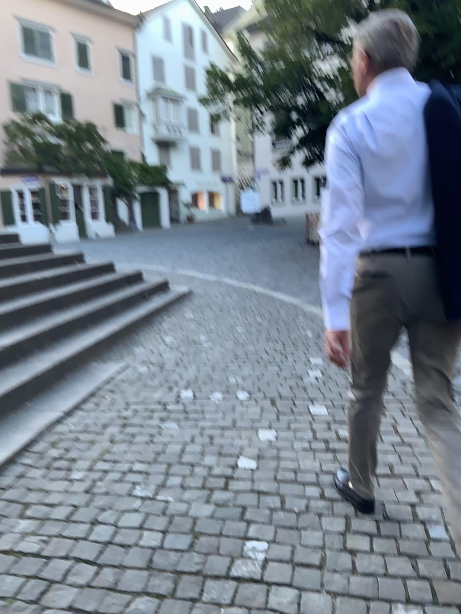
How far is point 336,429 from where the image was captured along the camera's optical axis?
9.40ft

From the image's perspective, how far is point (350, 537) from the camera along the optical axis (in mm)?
1945

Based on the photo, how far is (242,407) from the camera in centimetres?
318

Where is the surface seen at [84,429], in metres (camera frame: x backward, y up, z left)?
(-2.91, -0.73, 0.83)

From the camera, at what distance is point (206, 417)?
3057mm

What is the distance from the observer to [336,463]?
98.9 inches

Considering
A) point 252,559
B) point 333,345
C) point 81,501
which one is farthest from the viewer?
point 81,501

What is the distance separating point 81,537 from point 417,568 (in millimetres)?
1234

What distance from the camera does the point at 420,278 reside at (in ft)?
5.20

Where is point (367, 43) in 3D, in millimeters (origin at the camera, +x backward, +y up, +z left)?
(-1639, 821, -440)

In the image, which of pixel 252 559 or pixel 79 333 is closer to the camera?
pixel 252 559

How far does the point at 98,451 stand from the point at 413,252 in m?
1.88

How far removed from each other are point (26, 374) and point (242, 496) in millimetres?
1904

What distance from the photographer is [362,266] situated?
1639 mm

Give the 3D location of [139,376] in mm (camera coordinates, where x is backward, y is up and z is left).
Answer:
(-3789, -564, 665)

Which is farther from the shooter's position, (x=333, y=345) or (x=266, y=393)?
(x=266, y=393)

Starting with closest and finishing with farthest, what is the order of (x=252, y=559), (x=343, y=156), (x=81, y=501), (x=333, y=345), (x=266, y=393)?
(x=333, y=345), (x=343, y=156), (x=252, y=559), (x=81, y=501), (x=266, y=393)

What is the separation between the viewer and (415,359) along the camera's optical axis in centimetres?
174

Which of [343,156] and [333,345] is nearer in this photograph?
[333,345]

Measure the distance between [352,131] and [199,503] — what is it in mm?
1579

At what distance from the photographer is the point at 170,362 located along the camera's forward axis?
4.11 metres

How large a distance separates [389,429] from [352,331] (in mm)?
1359

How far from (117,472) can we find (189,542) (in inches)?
25.1
